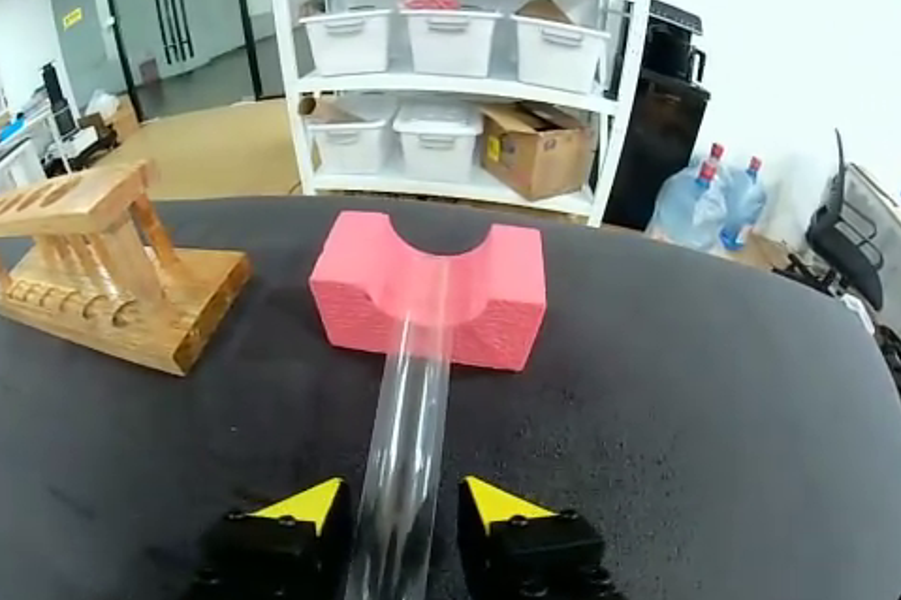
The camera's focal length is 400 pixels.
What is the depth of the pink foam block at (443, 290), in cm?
13.7
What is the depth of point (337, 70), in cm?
108.8
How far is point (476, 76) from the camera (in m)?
1.047
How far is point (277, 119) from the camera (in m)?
2.411
